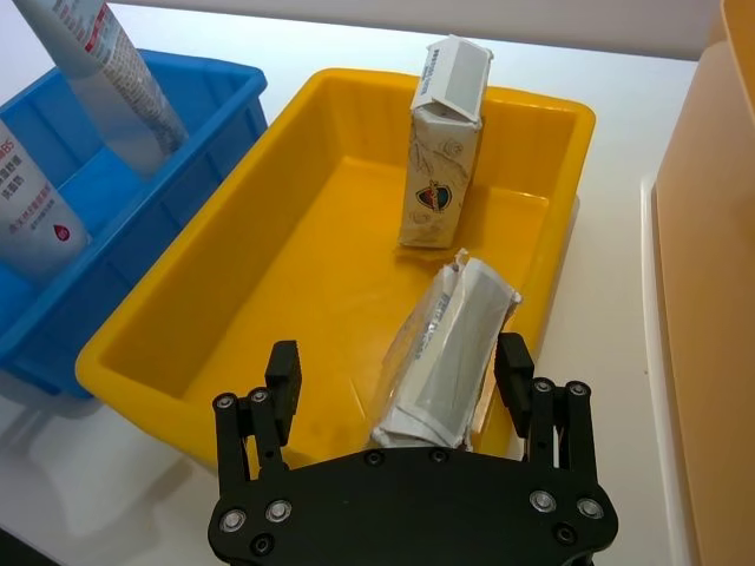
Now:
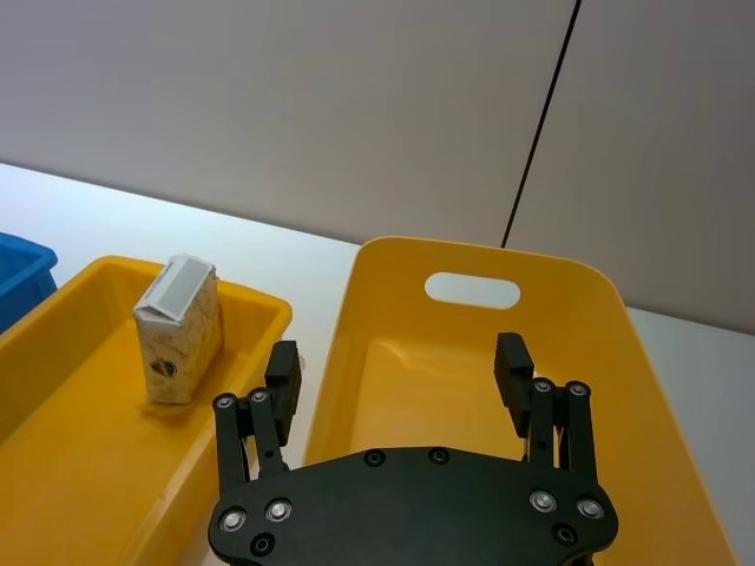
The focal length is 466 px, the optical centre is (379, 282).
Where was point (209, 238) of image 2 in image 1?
[409, 62]
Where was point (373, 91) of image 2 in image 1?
out of view
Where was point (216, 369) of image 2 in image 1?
[470, 208]
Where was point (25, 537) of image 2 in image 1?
[308, 392]
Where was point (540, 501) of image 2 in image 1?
on the gripper
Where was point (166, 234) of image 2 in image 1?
[357, 61]
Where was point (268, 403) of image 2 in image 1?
on the gripper
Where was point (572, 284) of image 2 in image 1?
out of view
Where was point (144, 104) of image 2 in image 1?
out of view
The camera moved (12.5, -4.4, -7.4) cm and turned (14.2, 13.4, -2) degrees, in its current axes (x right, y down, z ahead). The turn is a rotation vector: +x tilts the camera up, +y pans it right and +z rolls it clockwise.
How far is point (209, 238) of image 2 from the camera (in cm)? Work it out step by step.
In image 1: (409, 62)
Lens distortion: small
Without the rotation = (409, 62) rotated by (-14.2, -13.4, 2) degrees = (306, 189)
Disparity in x = 306 - 209 = 97 px
Pixels from centre = 306 - 379 = -73 px
Depth = (focal length * move right - pixels from centre * move ahead) / disparity = (466 * 12.5 - (-73) * (-7.4)) / 97 = (5825 - 540.2) / 97 = 5284.8 / 97 = 54.5 cm
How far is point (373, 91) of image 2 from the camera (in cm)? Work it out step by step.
In image 1: out of view, so can't triangulate
Depth by eye ~ 43.7 cm
